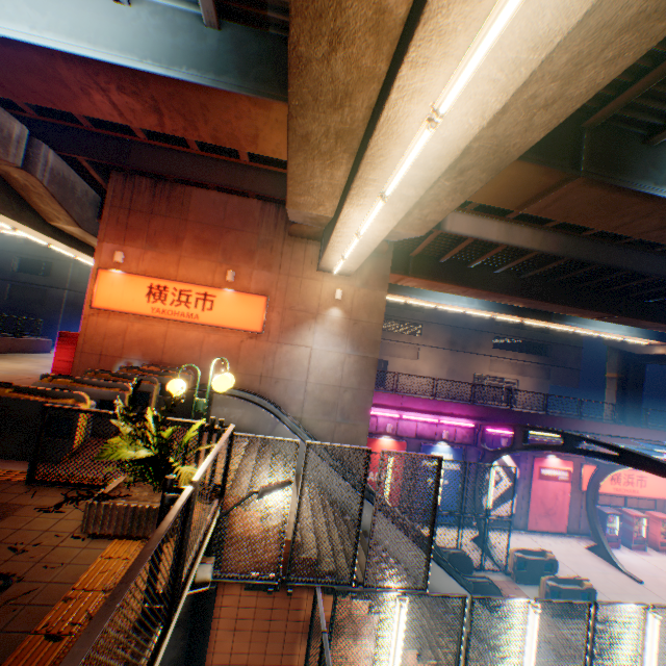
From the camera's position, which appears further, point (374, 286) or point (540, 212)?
point (374, 286)

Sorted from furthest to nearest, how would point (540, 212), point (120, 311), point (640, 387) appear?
point (640, 387) → point (120, 311) → point (540, 212)

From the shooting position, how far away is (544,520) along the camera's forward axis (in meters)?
20.1

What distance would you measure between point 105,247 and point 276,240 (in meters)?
6.85

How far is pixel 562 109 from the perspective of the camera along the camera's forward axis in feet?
16.8

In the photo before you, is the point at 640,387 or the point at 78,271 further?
the point at 78,271

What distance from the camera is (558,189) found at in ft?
28.2

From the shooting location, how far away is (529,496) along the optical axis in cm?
2009

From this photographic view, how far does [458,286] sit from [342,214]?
13016 millimetres

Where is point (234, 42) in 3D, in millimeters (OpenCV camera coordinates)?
(-2048, -6056, 6934)

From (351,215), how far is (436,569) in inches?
427

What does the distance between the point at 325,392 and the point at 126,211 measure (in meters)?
11.2

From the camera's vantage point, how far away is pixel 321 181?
826cm

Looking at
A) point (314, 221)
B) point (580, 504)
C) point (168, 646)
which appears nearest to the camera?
point (168, 646)

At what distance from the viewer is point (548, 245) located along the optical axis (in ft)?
54.2

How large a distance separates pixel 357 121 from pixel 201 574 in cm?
773

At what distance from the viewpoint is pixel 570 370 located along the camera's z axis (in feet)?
145

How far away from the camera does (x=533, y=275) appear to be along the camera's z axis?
2012 centimetres

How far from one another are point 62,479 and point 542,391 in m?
49.9

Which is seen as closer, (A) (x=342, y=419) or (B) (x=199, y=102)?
(B) (x=199, y=102)

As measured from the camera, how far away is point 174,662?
5137 mm

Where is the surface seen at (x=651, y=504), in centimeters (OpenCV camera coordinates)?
(2049, 1100, 2139)

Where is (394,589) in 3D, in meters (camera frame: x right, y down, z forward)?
(1.09, 4.53, 5.89)
